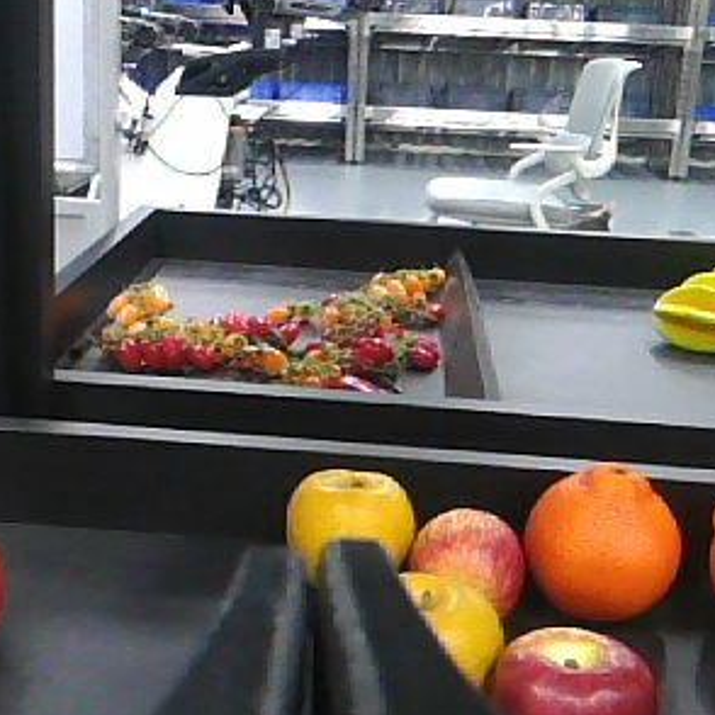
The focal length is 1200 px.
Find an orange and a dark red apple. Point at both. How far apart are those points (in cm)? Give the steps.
Orange: at (601, 533), depth ~ 71.9 cm
Dark red apple: at (473, 545), depth ~ 71.2 cm
Difference in the image plane ~ 7.8 cm
Depth difference = 71.9 - 71.2 = 0.7 cm
Straight-line distance = sqrt(difference in the image plane**2 + depth difference**2) = sqrt(7.8**2 + 0.7**2) = 7.8 cm
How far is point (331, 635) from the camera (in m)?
0.10
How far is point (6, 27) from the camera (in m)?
0.80
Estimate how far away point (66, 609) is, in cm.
71.4
